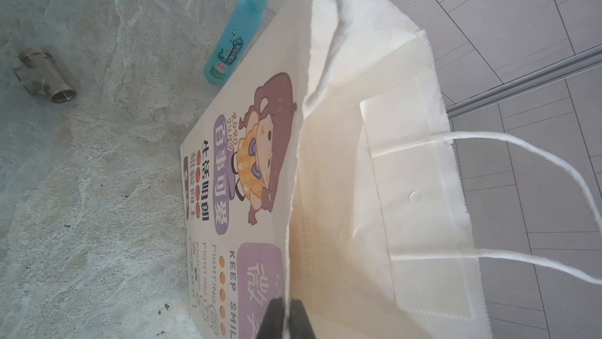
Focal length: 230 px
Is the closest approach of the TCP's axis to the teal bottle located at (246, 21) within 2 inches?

No

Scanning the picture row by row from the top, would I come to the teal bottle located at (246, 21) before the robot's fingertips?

Yes

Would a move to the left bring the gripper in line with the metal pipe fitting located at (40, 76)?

Yes

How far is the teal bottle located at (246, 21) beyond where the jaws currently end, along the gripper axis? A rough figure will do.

25 centimeters

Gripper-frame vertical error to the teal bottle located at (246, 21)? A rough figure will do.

Up 11 centimeters

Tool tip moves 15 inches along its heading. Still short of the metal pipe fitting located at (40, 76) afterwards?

No

